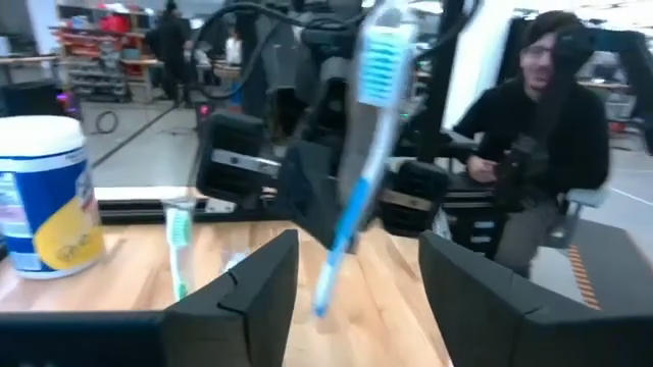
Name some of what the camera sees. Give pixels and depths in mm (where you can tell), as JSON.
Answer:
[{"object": "blue toothbrush", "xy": [353, 211]}, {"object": "table", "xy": [398, 296], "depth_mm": 563}]

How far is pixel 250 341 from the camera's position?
6.3cm

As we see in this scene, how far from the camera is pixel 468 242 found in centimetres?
90.3

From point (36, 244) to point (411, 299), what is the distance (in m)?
0.57

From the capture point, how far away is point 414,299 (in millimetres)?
557

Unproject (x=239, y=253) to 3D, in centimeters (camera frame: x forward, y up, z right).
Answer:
(64.8, -13.0, -17.7)

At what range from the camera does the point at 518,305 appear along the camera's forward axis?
61 millimetres

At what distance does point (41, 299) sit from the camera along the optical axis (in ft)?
1.59

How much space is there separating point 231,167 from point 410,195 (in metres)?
0.14

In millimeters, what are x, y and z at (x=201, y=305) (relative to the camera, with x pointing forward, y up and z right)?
(61, -22, -24)

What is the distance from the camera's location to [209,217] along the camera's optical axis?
0.74 metres

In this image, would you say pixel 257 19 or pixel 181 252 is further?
pixel 257 19

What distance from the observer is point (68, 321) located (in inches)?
1.39

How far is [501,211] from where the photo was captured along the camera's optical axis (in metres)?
0.88

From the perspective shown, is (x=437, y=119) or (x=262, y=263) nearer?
(x=262, y=263)

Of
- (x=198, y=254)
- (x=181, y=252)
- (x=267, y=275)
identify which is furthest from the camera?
(x=198, y=254)

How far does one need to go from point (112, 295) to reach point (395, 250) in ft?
1.72

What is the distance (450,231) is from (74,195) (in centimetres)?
80.8
